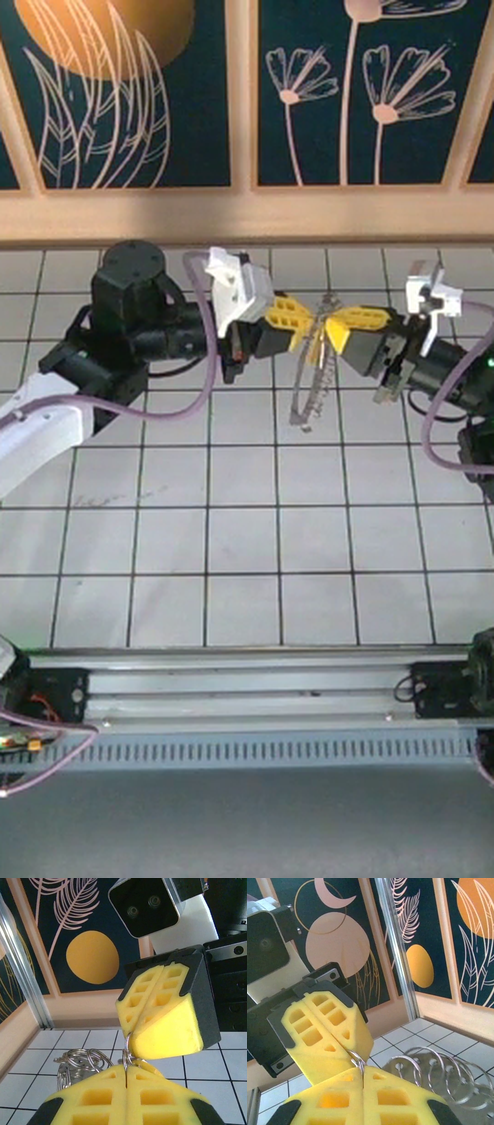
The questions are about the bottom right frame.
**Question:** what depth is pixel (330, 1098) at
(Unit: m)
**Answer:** Roughly 0.071 m.

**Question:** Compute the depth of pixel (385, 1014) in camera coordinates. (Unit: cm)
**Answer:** Somewhere near 92.2 cm.

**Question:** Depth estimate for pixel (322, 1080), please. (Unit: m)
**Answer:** 0.115 m from the camera.

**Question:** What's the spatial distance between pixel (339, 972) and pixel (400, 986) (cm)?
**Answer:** Just about 76.2 cm.

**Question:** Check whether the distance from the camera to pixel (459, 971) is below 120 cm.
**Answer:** Yes.

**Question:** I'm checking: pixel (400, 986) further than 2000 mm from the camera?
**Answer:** No.

